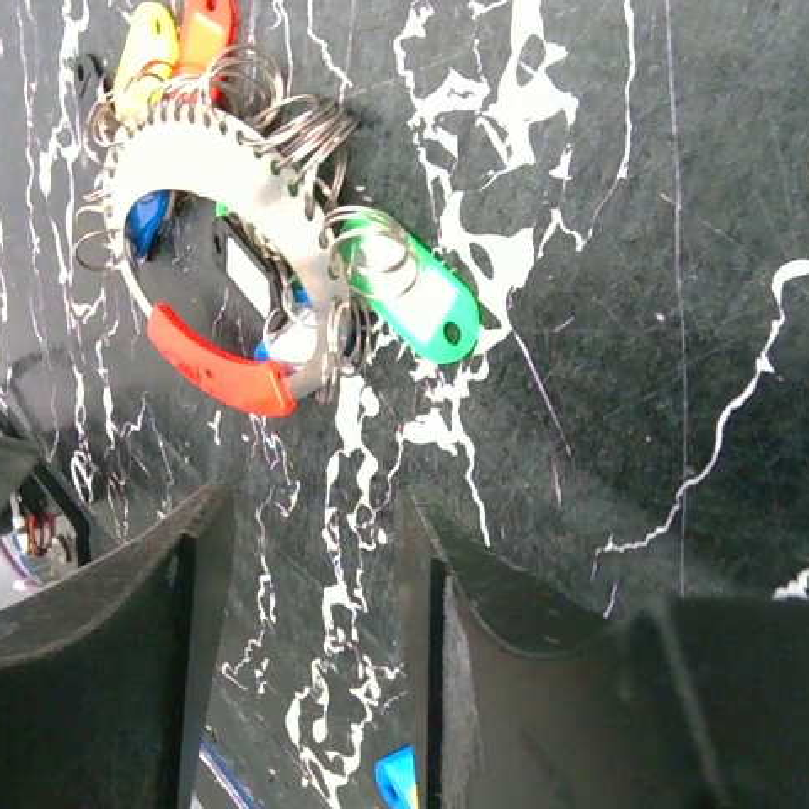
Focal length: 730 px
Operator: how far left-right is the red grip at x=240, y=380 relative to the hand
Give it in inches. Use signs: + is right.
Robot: -1.0
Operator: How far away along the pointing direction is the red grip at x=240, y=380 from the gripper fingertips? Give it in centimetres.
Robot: 7.5
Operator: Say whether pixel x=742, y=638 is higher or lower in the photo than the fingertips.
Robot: lower
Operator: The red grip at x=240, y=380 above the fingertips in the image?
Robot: yes
